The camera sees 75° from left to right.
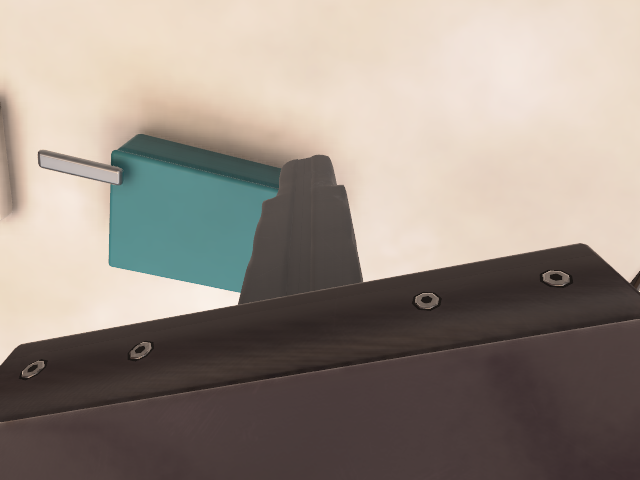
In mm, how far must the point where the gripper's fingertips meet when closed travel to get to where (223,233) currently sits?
125

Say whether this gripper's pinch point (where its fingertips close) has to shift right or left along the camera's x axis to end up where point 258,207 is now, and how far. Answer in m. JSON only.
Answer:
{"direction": "left", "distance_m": 0.038}

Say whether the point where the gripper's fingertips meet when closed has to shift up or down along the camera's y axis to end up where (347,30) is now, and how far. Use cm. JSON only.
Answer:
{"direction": "up", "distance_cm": 11.0}

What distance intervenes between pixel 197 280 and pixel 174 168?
87 mm

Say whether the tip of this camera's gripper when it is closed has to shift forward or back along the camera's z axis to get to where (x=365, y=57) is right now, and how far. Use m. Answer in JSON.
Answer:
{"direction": "forward", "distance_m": 0.093}

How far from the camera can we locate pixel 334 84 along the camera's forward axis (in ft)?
0.935

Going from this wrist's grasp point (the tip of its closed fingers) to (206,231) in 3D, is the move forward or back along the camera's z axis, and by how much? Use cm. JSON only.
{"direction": "forward", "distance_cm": 10.5}

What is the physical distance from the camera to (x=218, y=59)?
27.6 cm

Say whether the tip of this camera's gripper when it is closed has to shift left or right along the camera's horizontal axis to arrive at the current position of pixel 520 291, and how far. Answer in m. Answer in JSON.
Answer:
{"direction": "right", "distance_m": 0.036}

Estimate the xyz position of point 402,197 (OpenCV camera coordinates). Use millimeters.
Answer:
(65, -33, 328)

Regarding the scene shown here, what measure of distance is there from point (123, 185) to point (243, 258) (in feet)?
0.303

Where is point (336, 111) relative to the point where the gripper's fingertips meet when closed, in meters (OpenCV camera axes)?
(0.016, -0.066, 0.110)

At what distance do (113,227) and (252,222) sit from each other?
96 millimetres

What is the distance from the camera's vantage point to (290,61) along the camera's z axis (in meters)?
0.277

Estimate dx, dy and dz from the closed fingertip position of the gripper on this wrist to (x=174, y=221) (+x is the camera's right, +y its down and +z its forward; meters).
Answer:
(-0.096, 0.013, 0.101)

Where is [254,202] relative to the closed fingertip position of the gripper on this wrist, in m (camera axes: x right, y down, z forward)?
(-0.040, 0.000, 0.095)

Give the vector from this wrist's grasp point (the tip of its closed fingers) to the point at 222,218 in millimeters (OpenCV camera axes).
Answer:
(-63, 11, 100)

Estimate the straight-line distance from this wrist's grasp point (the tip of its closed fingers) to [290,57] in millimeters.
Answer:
134

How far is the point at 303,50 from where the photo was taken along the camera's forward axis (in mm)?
274

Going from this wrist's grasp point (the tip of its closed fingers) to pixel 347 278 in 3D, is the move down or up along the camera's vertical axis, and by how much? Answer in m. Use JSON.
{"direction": "down", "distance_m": 0.034}
